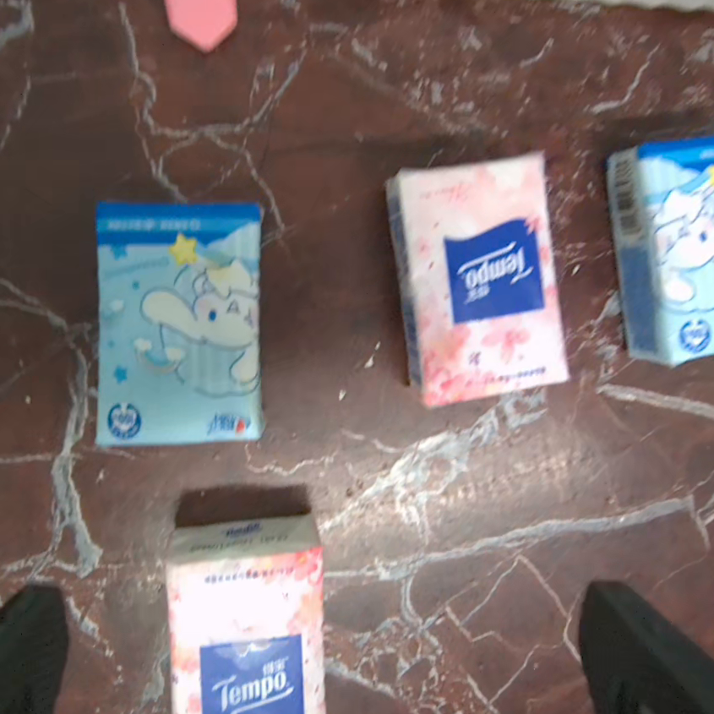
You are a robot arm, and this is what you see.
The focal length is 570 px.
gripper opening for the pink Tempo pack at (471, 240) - 5 centimeters
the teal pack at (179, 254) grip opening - 5 centimeters
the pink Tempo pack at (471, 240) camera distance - 19 centimeters
